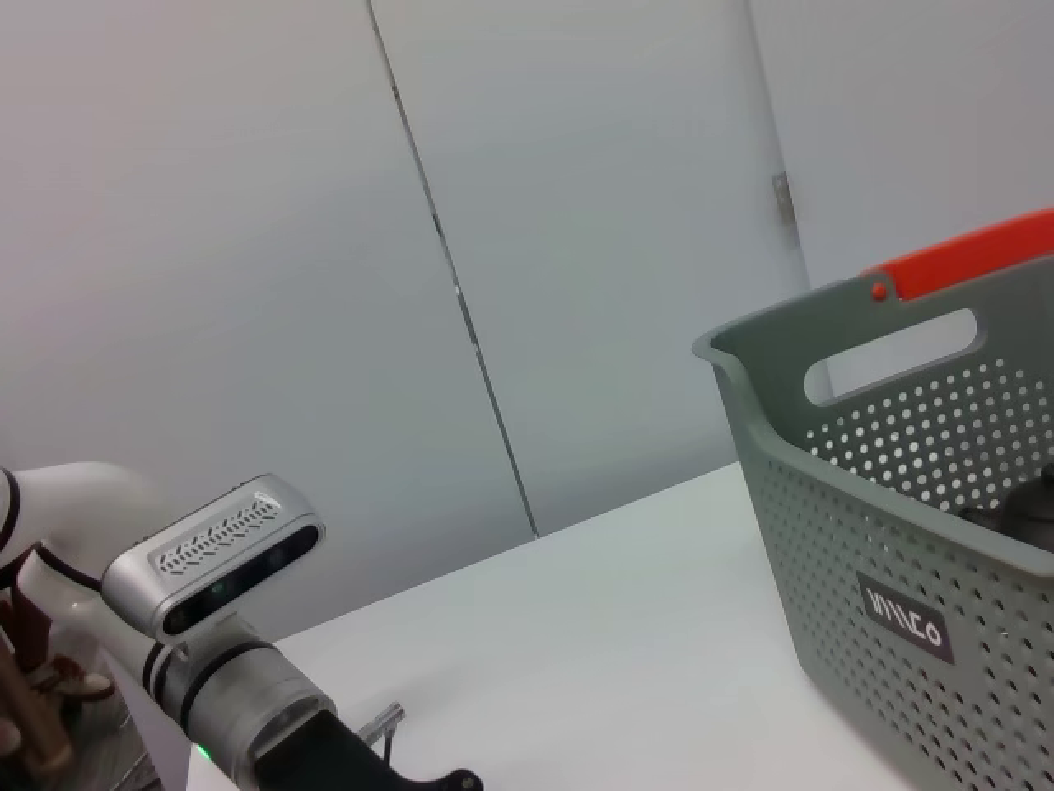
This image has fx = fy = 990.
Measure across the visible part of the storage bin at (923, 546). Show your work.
Physical span: about 25.4 cm
Opposite edges: (873, 269), (873, 745)
Span in the image = 745 - 269 = 476 px
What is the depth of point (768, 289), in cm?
90.3
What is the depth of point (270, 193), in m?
0.830
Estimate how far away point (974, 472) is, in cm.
58.8
